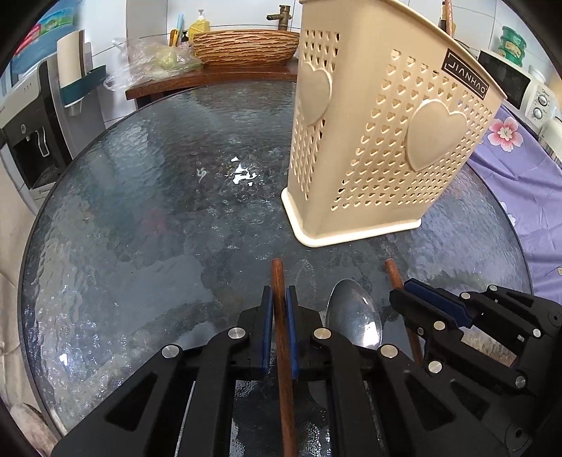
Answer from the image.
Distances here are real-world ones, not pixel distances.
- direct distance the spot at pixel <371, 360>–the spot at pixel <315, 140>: 104 millimetres.
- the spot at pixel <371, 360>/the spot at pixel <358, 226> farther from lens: The spot at pixel <358, 226>.
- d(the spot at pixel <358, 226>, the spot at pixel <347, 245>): 17 millimetres.
